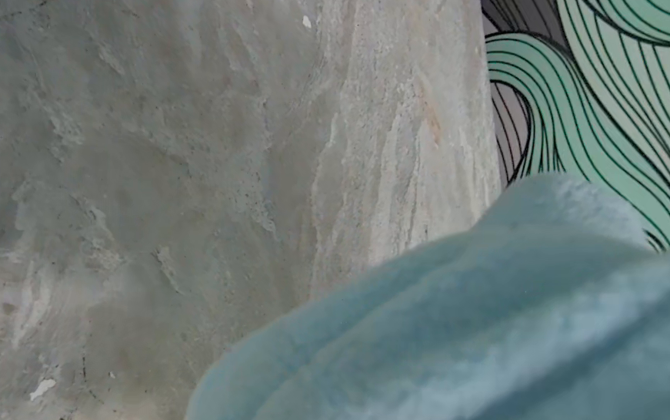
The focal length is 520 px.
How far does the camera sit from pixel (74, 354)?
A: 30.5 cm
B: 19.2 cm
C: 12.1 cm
B

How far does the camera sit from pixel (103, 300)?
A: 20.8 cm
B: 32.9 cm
A

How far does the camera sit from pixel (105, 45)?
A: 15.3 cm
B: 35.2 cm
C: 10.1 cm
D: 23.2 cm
D

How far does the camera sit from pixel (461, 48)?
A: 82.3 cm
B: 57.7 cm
B

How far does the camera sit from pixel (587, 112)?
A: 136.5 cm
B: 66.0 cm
B

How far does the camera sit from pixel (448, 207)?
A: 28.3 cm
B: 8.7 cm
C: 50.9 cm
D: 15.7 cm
C

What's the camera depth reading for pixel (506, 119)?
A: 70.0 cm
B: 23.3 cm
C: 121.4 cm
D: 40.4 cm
A

